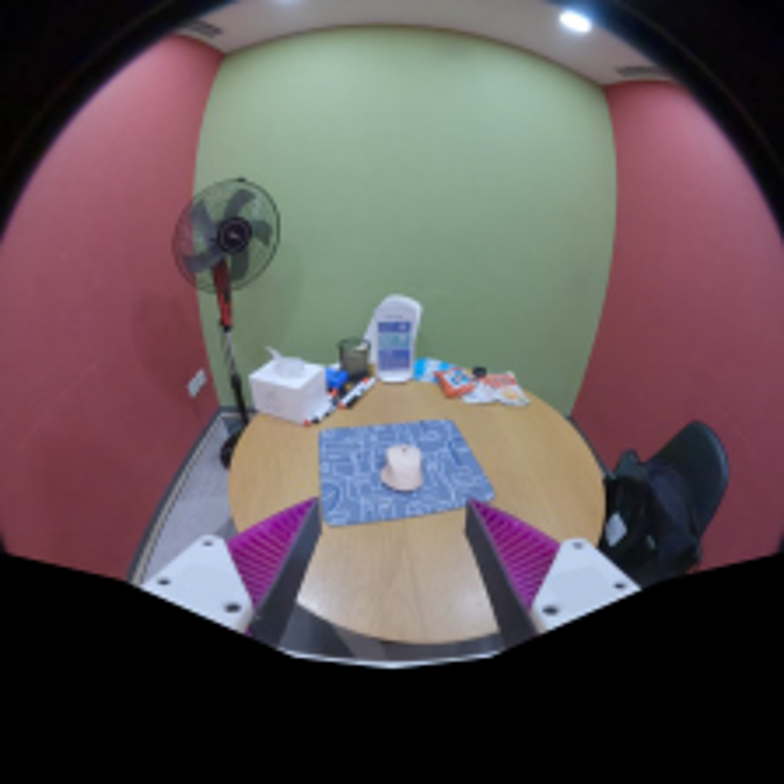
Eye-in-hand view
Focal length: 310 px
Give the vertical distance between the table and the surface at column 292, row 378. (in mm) Its height is 98 millimeters.
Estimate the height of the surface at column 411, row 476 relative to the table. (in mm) It's 32 millimeters up.
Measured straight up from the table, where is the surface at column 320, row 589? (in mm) It's 0 millimeters up.
